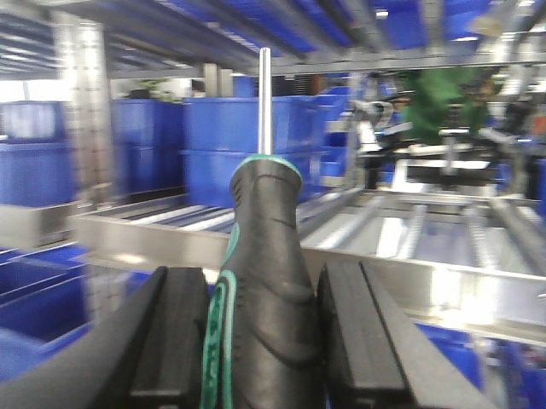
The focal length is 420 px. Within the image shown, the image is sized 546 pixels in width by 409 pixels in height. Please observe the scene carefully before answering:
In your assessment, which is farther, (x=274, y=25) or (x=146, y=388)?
(x=274, y=25)

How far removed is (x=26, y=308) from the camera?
4.569ft

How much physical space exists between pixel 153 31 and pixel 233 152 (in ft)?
1.251

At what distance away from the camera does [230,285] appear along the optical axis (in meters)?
0.093

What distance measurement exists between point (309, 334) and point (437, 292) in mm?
609

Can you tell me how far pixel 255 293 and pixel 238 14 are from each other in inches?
41.64

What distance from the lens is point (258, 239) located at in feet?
0.342

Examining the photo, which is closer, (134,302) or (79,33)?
(134,302)

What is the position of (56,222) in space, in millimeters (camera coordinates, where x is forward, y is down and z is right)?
(1054, 90, -520)

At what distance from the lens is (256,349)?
83mm

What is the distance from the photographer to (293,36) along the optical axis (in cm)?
131.2

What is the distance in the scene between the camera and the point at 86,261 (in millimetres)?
936

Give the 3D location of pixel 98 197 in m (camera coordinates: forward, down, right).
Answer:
(1.096, 0.027, -0.433)

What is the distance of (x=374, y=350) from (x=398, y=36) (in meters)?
1.315

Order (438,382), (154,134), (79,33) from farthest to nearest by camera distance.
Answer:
(154,134) > (79,33) > (438,382)

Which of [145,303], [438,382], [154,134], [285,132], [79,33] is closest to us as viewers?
[438,382]

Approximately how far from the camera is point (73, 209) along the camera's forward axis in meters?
1.085

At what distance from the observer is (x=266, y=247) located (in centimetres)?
10.2

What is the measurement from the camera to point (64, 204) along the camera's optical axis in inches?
42.47

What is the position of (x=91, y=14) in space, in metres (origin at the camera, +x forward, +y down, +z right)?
(0.931, -0.381, -0.382)

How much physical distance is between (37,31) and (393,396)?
1.235 meters

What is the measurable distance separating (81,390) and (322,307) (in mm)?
54
